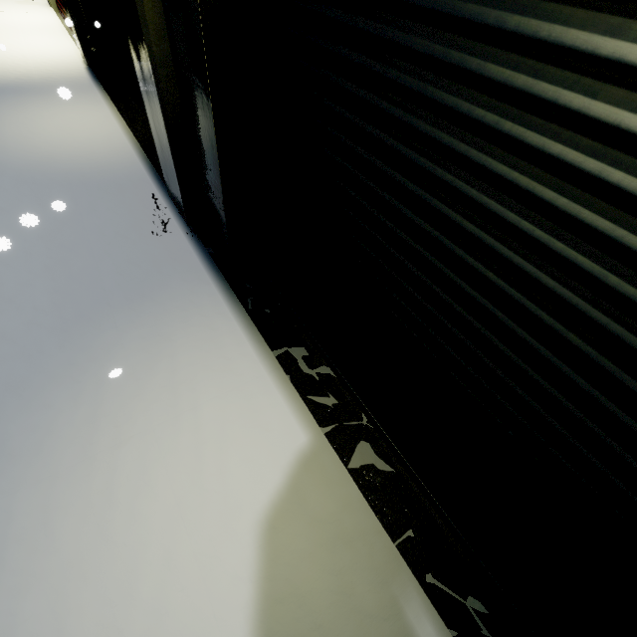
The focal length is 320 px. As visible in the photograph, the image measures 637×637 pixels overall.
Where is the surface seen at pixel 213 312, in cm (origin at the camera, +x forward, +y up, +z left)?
(360, 7, 119)

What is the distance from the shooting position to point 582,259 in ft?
3.85

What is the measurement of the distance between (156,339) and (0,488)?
60.9 inches

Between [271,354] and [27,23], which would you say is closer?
[271,354]

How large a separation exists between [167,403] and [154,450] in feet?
1.36

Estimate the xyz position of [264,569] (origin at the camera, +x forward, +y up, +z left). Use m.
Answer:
(2.20, -1.73, 0.37)

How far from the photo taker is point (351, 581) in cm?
221

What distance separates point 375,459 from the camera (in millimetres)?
2896

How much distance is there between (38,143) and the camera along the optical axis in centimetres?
560

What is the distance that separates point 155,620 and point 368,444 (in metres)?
1.92

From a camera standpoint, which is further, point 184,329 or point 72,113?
point 72,113

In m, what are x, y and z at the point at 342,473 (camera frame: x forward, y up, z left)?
(2.66, -1.29, -0.20)

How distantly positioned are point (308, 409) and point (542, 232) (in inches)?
91.2

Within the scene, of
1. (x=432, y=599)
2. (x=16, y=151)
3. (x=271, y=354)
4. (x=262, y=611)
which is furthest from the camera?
(x=16, y=151)

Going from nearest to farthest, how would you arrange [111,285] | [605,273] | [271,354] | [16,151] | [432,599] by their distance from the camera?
[605,273], [432,599], [271,354], [111,285], [16,151]

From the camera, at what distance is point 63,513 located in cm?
228

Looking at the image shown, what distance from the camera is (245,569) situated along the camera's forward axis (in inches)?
86.4

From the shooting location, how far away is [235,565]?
7.20 ft

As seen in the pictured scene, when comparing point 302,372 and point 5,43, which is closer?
point 302,372

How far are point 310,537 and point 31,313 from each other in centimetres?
351

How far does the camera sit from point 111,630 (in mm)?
1940

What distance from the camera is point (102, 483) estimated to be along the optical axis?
2.42 meters

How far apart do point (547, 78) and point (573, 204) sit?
0.43 metres
